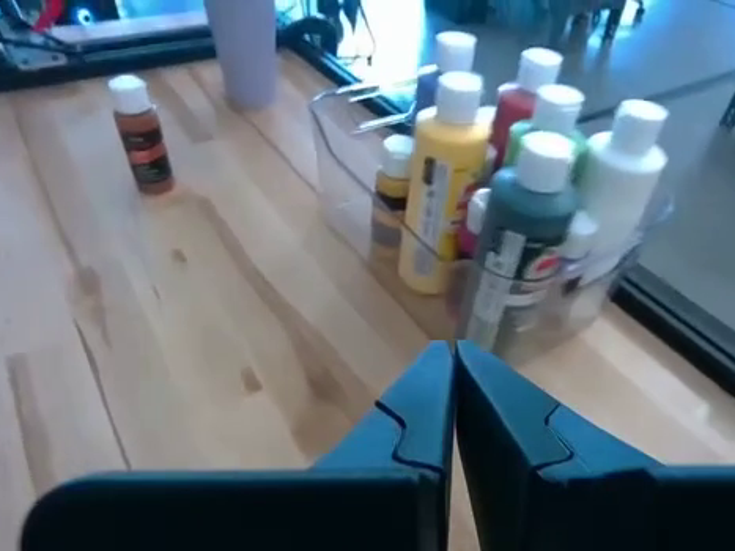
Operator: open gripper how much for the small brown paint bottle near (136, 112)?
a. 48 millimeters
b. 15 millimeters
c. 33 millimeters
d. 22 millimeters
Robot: c.
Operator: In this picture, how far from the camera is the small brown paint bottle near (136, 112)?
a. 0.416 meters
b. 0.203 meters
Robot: a.
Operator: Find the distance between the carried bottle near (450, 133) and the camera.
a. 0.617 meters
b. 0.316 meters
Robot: b.
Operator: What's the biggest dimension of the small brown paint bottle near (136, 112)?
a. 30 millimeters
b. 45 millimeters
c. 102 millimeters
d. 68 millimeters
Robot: c.
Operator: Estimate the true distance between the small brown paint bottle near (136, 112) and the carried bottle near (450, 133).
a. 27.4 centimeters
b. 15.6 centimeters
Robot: a.
